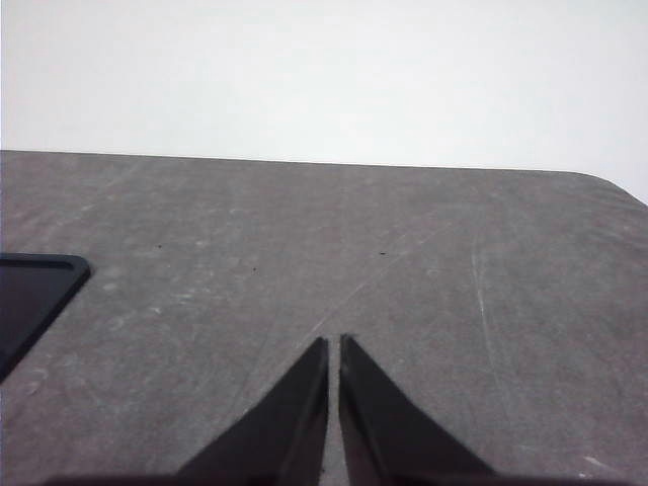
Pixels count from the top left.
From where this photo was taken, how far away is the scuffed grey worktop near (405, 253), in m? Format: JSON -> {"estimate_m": 0.475}
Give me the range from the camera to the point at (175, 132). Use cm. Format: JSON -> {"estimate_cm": 70.7}
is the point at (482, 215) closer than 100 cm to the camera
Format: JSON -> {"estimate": true}
